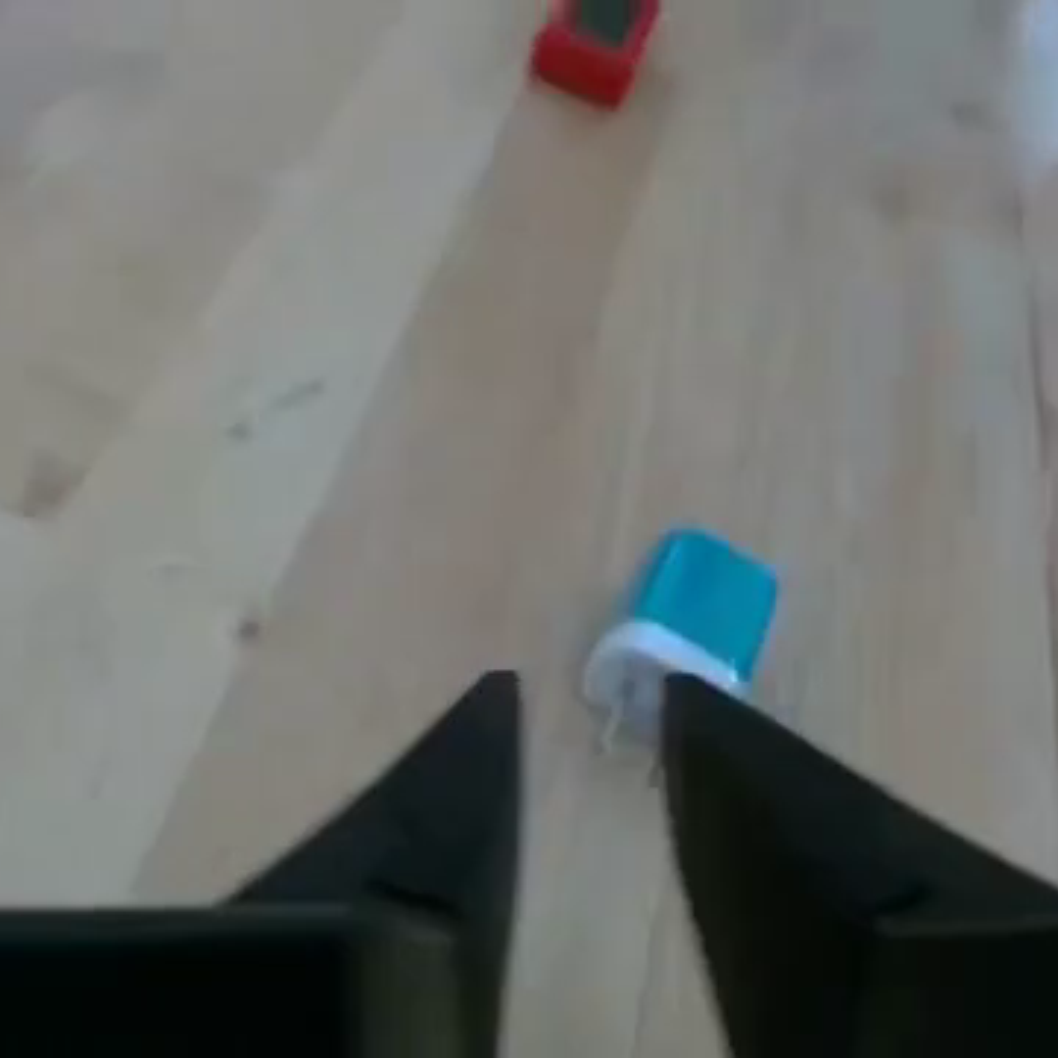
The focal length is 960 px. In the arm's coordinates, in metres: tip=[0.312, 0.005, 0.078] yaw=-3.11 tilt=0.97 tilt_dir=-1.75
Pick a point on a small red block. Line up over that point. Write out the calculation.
Small red block: pixel (589, 48)
Where the gripper would land: (429, 884)
Offset right in the image: about 0.036 m
Offset up in the image: about 0.258 m
Image right, in the arm's axes = (cos(yaw), sin(yaw)) = (cos(-3.11), sin(-3.11)) = (-1.000, -0.032)
Image up, in the arm's axes = (-sin(yaw), cos(yaw)) = (0.032, -1.000)
Move = offset right * image right + offset up * image up = 0.036 * (-1.000, -0.032) + 0.258 * (0.032, -1.000) = (-0.028, -0.259) m
Goal = tip + move = (0.312, 0.005) + (-0.028, -0.259) = (0.284, -0.254) m
Length of the move = sqrt((-0.028)^2 + (-0.259)^2) = 0.261 m
Lined up to begin with (within 0.02 m)? 0.261 >= 0.02, so no
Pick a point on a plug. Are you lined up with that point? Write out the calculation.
Plug: pixel (686, 624)
Where the gripper would land: (429, 884)
Offset right in the image: about 0.041 m
Offset up in the image: about 0.045 m
Image right, in the arm's axes = (cos(yaw), sin(yaw)) = (cos(-3.11), sin(-3.11)) = (-1.000, -0.032)
Image up, in the arm's axes = (-sin(yaw), cos(yaw)) = (0.032, -1.000)
Move = offset right * image right + offset up * image up = 0.041 * (-1.000, -0.032) + 0.045 * (0.032, -1.000) = (-0.040, -0.046) m
Goal = tip + move = (0.312, 0.005) + (-0.040, -0.046) = (0.272, -0.041) m
Length of the move = sqrt((-0.040)^2 + (-0.046)^2) = 0.061 m
Lined up (within 0.02 m)? 0.061 >= 0.02, so no
